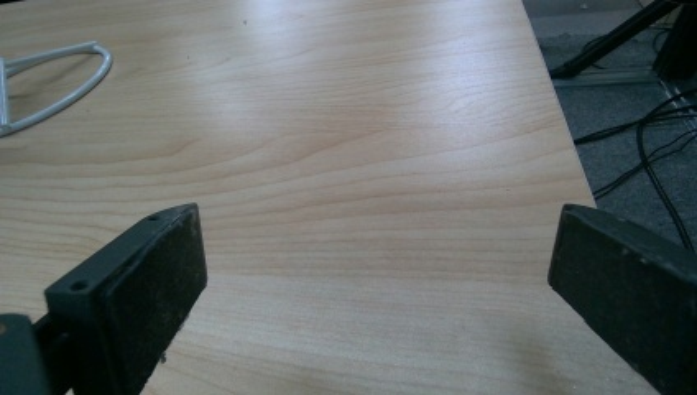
**How much distance lies between the surface at (x=212, y=318) and the surface at (x=617, y=104), point to point in millimetres? No need to be exact. Spell it out.**
one thousand four hundred twelve millimetres

**Which one is more in the foreground, the surface at (x=617, y=104) or the surface at (x=618, y=376)?**
the surface at (x=618, y=376)

**distance camera the surface at (x=222, y=119)
Report lengths in millimetres. No need to be exact. Spell it out.**
two hundred twenty-four millimetres

